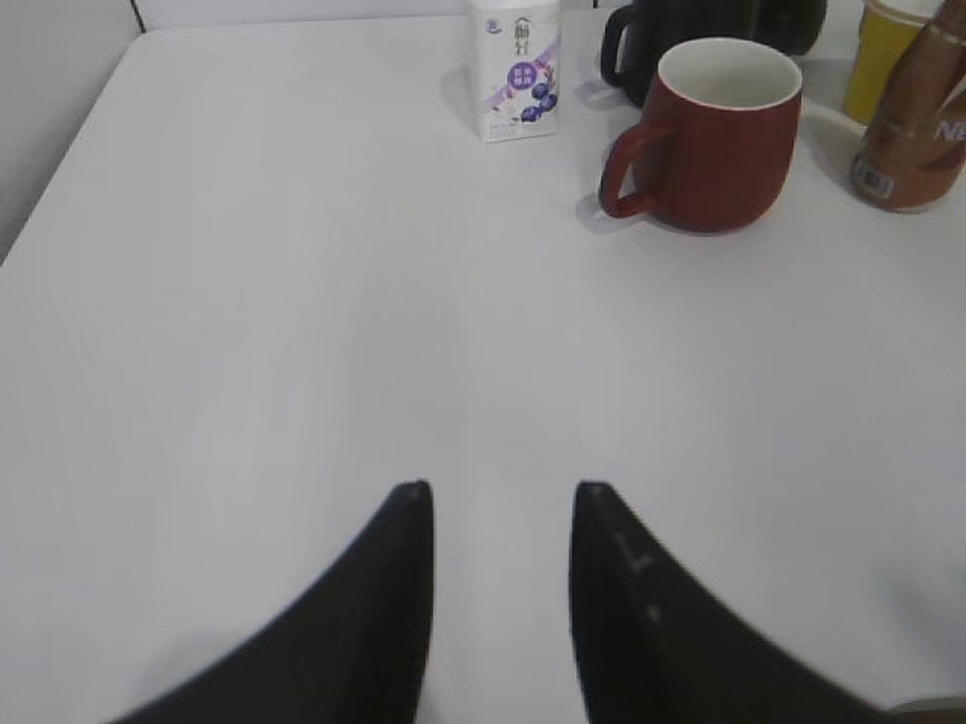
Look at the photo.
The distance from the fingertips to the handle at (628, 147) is 0.33 metres.
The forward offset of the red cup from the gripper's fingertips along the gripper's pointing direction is 0.31 metres.
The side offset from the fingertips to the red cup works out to 0.12 metres to the right.
